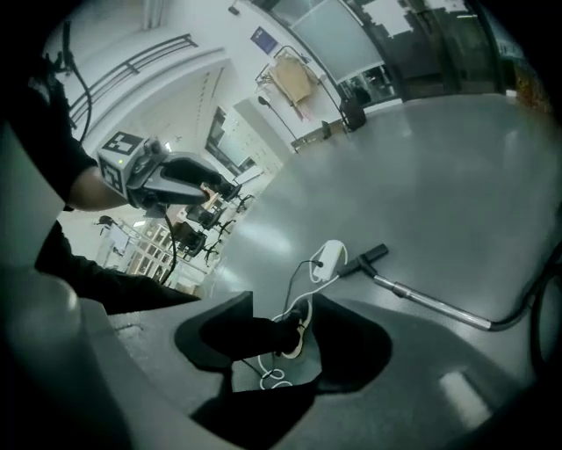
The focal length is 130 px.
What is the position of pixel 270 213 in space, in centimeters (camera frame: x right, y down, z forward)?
(-14.7, -13.1, 149.7)

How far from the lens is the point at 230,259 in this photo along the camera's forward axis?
142.8cm

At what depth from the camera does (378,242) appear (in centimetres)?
56.9

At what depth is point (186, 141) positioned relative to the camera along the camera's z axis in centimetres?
343.4

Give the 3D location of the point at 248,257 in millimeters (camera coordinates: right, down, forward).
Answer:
(-321, 306, 1212)

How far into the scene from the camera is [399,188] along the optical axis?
632 mm

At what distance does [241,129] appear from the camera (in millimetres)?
2461

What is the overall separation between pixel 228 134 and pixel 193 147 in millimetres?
2907

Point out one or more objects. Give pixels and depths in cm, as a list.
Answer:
- nozzle (370, 257): 53.3 cm

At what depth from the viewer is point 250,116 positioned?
2.228 meters

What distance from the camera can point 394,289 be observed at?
1.333 feet

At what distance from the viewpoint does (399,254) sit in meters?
0.468

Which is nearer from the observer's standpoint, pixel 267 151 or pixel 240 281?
pixel 240 281

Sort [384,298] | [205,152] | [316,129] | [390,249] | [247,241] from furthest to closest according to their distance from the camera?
1. [205,152]
2. [316,129]
3. [247,241]
4. [390,249]
5. [384,298]

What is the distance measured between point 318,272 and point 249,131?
2.956m

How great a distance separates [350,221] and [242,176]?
5632 mm

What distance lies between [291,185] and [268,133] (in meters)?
1.776

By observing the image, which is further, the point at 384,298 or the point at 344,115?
the point at 344,115
